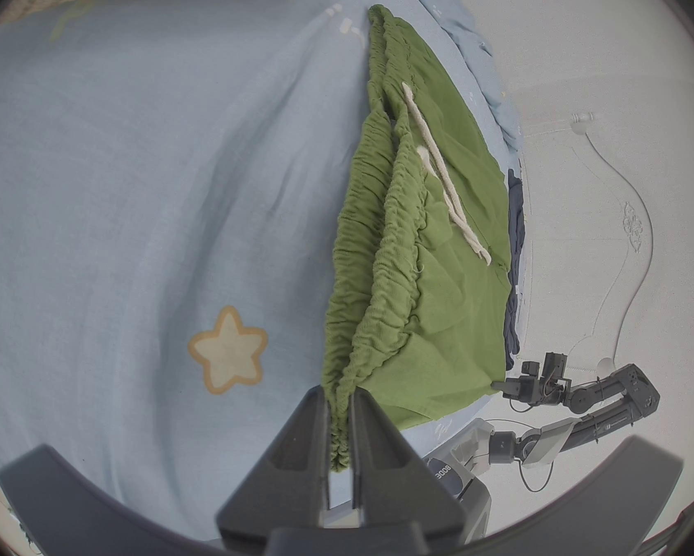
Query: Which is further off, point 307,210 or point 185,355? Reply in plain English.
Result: Point 307,210 is more distant.
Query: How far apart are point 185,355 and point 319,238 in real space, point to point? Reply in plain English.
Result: Around 8.2cm, point to point.
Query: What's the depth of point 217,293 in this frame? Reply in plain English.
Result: It's about 7.8cm away.
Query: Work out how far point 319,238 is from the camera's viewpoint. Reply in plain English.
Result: That's 10.9cm.
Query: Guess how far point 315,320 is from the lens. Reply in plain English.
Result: I'd estimate 10.9cm.
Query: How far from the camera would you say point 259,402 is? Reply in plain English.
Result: I'd say 9.0cm.
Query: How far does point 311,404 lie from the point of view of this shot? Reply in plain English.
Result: The depth is 7.3cm.
